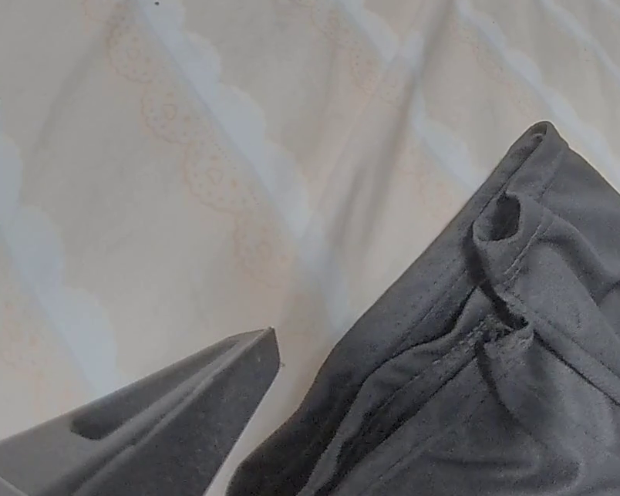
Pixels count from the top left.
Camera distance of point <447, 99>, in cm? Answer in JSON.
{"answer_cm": 16.1}
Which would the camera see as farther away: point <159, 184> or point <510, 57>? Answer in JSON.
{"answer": "point <510, 57>"}
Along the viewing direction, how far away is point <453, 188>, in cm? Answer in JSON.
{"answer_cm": 15.1}
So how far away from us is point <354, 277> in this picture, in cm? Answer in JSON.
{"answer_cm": 13.4}
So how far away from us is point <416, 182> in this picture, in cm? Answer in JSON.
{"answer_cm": 14.9}
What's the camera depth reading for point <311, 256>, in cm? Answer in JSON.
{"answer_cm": 13.3}
